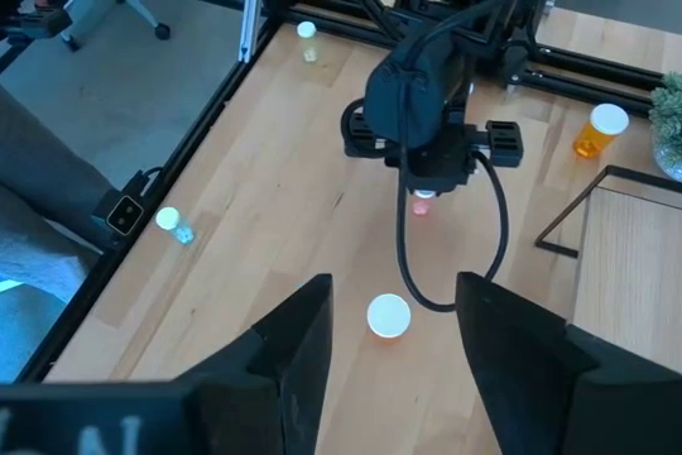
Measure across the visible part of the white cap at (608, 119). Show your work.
Physical size: about 4.6 cm
Edge pixels: (590, 119), (628, 119)
Size in the image = 628 - 590 = 38 px
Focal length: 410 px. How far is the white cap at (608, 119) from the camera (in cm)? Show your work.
Depth = focal length * physical size / size in the image = 410 * 4.6 / 38 = 49.6 cm
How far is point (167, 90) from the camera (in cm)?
174.9
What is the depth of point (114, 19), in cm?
196.6
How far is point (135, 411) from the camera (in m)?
0.04
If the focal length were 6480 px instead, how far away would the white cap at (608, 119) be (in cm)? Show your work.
Depth = focal length * physical size / size in the image = 6480 * 4.6 / 38 = 784.4 cm
